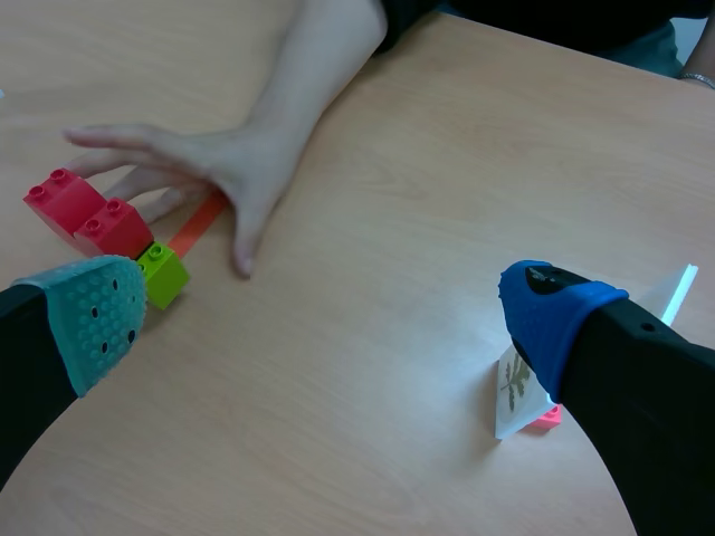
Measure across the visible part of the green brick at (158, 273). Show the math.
True size: about 4.0 cm
Edges: (140, 255), (178, 293)
Size in pixels = sqrt((178 - 140)^2 + (293 - 255)^2) = 54 px
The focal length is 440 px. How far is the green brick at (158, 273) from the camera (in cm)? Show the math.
Distance from the camera = focal length * true size / size in pixels = 440 * 4.0 / 54 = 32.6 cm
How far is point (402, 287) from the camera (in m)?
0.354
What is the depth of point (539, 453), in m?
0.292
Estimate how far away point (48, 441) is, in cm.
28.7
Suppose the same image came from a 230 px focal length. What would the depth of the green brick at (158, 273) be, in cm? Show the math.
Distance from the camera = focal length * true size / size in pixels = 230 * 4.0 / 54 = 17.0 cm
